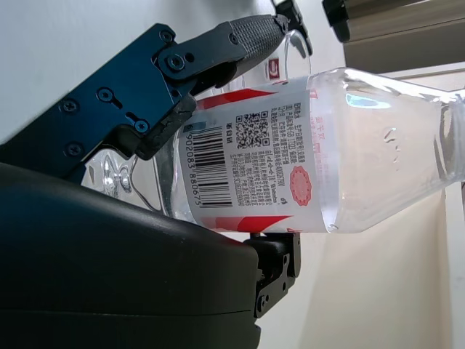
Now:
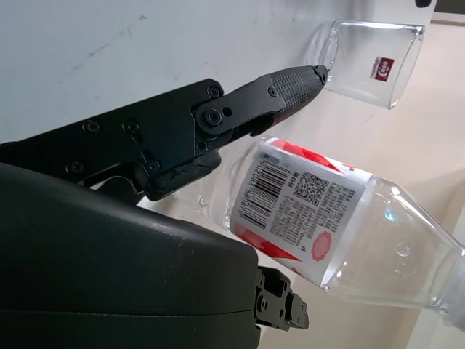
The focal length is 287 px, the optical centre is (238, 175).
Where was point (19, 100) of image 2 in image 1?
out of view
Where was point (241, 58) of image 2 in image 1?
hidden
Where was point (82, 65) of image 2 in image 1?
out of view
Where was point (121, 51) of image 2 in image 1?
out of view
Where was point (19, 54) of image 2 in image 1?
out of view
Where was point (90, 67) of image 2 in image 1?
out of view
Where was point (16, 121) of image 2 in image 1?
out of view
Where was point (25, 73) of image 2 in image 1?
out of view
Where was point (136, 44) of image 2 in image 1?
out of view
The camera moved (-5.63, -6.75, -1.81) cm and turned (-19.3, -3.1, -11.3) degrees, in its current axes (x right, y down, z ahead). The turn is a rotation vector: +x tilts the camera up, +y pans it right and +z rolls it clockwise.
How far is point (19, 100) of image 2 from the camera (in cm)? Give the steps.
In image 1: out of view, so can't triangulate
Depth ≈ 10.0 cm
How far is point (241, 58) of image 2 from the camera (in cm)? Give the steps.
In image 1: hidden, so can't triangulate
Depth ≈ 18.4 cm
